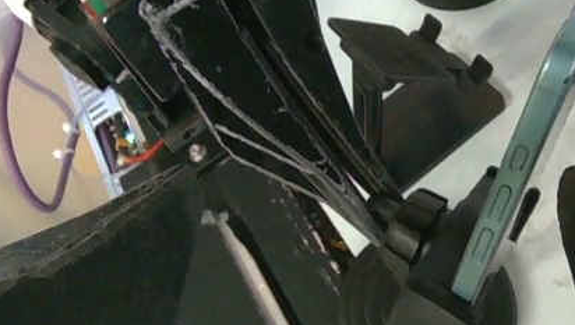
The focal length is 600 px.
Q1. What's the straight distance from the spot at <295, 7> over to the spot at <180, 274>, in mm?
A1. About 95 millimeters apart.

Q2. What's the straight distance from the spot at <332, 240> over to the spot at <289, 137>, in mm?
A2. About 239 millimeters apart.

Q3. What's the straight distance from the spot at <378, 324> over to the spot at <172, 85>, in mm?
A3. About 240 millimeters apart.

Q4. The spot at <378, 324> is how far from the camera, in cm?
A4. The depth is 39.1 centimeters.

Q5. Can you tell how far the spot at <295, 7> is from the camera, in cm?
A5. 19.4 centimeters from the camera.

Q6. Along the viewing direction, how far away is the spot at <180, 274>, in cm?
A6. It's 14.2 centimeters away.

